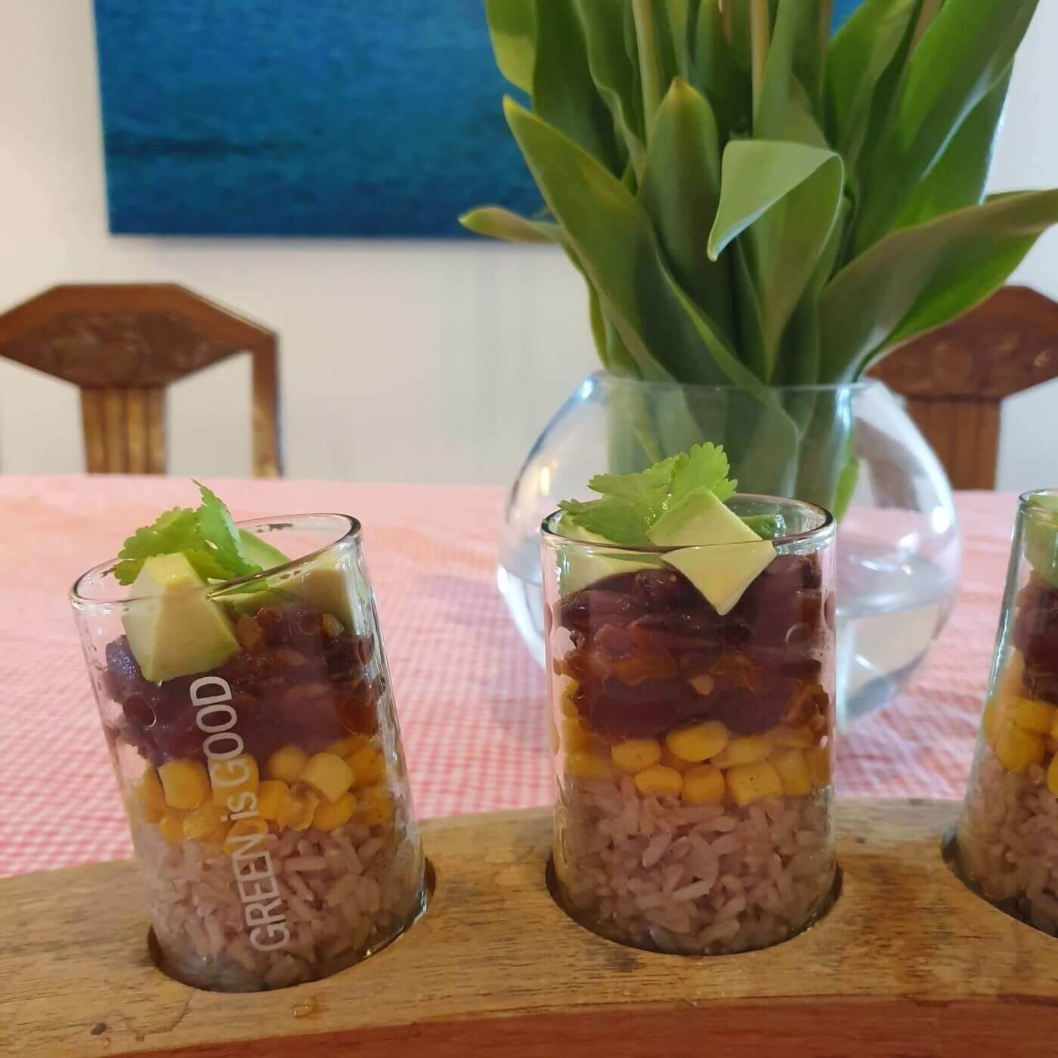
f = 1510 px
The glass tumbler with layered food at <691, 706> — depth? About 27.6 cm.
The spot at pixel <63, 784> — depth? About 41.4 cm.
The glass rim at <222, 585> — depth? About 27.0 cm.
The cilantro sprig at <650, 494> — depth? About 29.0 cm.
